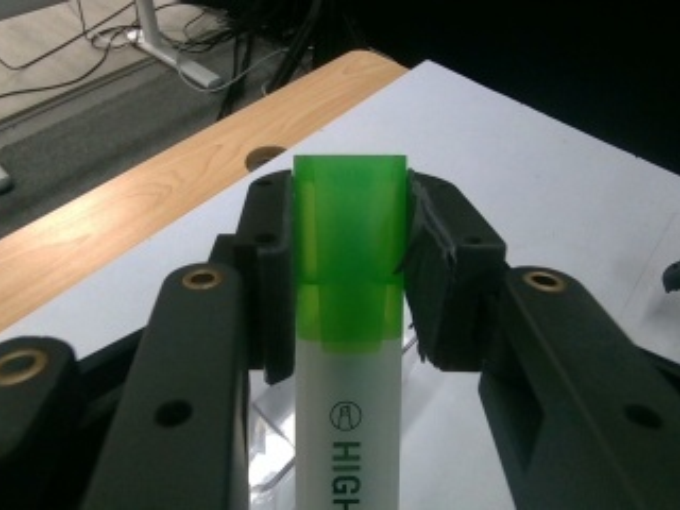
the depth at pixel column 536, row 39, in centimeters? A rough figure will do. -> 112 cm.
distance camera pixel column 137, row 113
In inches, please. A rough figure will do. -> 57 in.
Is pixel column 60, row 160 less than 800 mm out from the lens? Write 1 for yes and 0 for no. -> 0
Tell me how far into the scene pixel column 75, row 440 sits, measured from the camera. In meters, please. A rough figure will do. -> 0.06 m.
